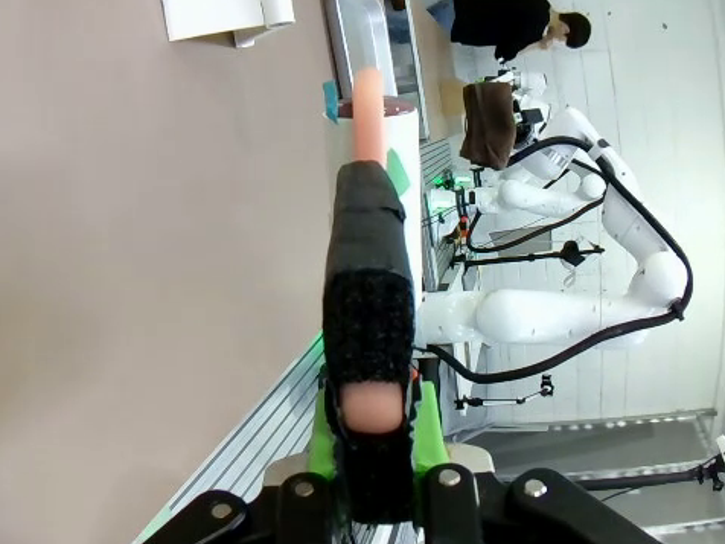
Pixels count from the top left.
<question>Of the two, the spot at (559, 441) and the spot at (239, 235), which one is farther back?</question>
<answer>spot at (559, 441)</answer>
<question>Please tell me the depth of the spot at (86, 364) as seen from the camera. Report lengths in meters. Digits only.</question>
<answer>0.33</answer>
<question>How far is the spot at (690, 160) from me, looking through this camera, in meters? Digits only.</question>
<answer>3.36</answer>
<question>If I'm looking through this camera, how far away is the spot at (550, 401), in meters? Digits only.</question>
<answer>4.32</answer>
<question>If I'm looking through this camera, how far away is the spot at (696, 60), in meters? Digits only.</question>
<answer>3.14</answer>
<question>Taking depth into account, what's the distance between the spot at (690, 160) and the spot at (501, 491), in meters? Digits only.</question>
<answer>4.06</answer>
